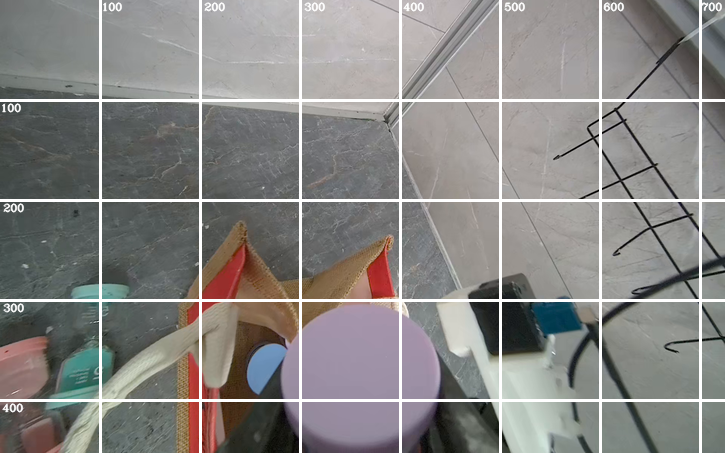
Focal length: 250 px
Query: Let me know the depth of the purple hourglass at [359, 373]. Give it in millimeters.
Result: approximately 64 millimetres
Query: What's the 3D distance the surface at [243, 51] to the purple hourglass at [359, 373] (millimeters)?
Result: approximately 503 millimetres
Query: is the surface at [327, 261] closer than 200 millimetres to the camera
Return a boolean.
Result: false
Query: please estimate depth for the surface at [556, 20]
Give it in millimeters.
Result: approximately 440 millimetres
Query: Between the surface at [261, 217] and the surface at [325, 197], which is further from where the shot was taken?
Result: the surface at [325, 197]
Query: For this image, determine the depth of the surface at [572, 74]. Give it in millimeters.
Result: approximately 434 millimetres
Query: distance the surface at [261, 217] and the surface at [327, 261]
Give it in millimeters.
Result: approximately 131 millimetres
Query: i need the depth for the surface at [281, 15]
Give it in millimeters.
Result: approximately 398 millimetres
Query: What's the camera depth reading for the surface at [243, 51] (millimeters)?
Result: approximately 421 millimetres
